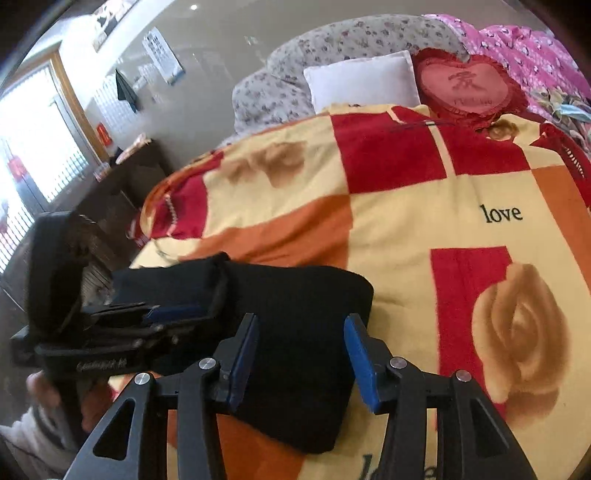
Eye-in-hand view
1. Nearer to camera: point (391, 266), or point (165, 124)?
point (391, 266)
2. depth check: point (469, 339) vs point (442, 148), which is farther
point (442, 148)
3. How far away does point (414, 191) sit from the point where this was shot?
about 9.2 inches
